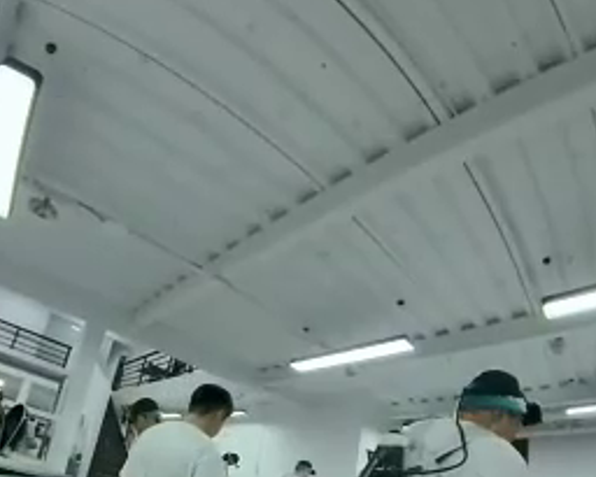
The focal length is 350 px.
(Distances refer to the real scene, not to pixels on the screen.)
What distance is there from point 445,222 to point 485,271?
648 millimetres

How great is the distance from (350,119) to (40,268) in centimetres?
319.3

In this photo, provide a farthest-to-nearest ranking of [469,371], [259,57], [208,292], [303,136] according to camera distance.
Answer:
[469,371] > [208,292] > [303,136] > [259,57]

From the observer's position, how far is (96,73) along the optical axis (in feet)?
5.551

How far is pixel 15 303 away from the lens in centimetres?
611.4

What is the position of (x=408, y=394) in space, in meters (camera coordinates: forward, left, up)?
(4.965, -1.711, -2.114)

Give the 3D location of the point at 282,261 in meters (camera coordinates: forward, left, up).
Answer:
(2.895, 0.115, -0.179)

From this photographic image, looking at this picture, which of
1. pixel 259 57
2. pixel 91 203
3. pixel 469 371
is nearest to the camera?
pixel 259 57

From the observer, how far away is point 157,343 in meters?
3.791

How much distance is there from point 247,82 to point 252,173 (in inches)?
22.72

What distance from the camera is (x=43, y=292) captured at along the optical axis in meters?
3.097

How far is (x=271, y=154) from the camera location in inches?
84.88

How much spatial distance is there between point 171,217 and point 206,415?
162.3cm

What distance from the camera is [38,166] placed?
6.906 feet

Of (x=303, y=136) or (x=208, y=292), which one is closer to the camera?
(x=303, y=136)

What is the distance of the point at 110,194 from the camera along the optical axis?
7.755ft

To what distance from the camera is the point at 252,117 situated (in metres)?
1.973

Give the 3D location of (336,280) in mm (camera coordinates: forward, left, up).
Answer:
(3041, -319, -334)

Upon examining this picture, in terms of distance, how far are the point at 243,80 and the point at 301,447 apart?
15.657 ft

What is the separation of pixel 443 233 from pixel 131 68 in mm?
2094

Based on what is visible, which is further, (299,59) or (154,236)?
(154,236)

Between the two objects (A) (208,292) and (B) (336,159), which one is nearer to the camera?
(B) (336,159)

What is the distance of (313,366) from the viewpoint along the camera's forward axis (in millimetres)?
3314
